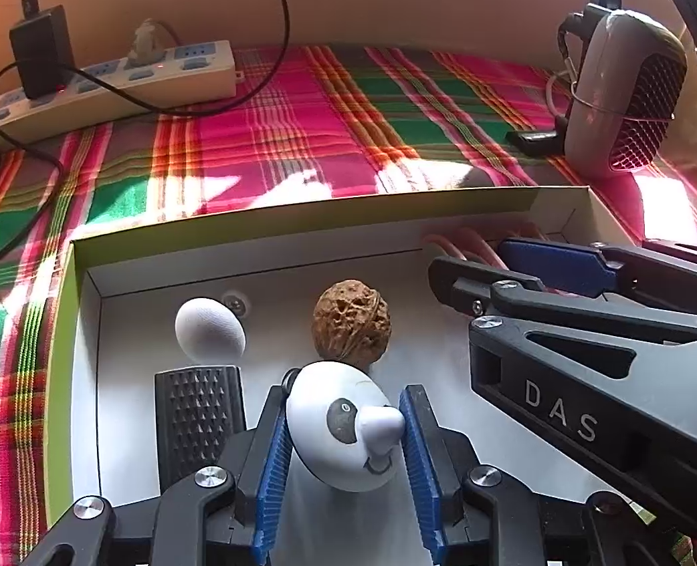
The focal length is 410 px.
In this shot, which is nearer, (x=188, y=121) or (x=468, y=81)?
(x=188, y=121)

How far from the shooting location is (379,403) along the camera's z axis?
112mm

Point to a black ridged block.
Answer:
(200, 421)

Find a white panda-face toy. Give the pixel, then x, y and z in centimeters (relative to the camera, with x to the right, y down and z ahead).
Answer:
(342, 431), at (-0.1, 3.8, 10.1)

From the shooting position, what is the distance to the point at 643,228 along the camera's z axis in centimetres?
24.0

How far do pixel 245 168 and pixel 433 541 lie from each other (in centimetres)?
20.2

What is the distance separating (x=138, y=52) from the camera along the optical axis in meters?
0.25

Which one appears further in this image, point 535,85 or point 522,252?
point 535,85

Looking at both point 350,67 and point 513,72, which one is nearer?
point 350,67

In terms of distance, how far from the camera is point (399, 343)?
15.7 centimetres

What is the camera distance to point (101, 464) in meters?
0.11

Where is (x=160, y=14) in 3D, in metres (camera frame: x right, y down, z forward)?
(-0.176, -0.255, 0.299)

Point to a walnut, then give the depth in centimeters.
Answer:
(350,321), 13.3 centimeters

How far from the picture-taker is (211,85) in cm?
26.0

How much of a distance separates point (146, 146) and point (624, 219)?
1.059 ft

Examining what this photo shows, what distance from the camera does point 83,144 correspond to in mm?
230

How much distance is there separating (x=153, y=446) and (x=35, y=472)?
5.1cm

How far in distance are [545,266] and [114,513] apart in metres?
0.16

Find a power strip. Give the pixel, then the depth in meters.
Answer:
[98,93], 0.230 meters

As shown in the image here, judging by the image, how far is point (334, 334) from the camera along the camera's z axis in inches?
5.22

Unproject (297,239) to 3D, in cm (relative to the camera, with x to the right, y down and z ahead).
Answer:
(-2.0, -1.7, 16.0)
